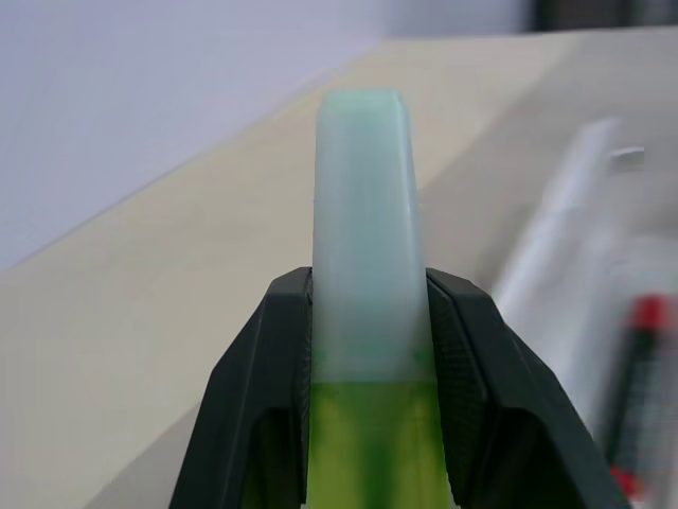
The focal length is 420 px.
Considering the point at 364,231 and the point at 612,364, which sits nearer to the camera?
the point at 364,231

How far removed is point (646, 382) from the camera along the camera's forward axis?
0.21 metres

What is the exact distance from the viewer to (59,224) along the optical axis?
0.57 metres

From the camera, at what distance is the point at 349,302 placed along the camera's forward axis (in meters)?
0.09

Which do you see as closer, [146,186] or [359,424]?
[359,424]

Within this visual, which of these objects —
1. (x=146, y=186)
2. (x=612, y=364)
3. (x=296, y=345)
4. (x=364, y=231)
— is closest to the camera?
(x=296, y=345)

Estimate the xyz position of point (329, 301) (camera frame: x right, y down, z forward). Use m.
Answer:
(-0.002, 0.009, 0.085)

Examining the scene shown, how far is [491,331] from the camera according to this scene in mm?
70

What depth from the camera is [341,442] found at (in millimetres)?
77

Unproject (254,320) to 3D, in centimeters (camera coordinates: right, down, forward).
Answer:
(-1.4, 1.1, 7.3)

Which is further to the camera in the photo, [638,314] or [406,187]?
[638,314]

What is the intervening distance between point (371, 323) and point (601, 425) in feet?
0.62

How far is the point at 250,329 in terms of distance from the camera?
0.07m

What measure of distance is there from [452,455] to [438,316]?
2.5 cm

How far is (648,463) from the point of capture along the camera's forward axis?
7.46 inches

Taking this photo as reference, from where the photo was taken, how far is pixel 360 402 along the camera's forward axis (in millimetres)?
78

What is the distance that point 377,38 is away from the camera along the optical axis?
822 mm

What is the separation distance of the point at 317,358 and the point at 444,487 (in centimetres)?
3.3

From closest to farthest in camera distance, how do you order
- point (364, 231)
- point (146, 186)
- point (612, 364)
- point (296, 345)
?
point (296, 345) < point (364, 231) < point (612, 364) < point (146, 186)

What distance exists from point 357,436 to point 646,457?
19.0cm

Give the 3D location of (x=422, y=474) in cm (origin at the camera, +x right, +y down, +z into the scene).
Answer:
(1.5, 4.0, 7.5)

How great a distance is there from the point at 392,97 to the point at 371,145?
0.02 meters
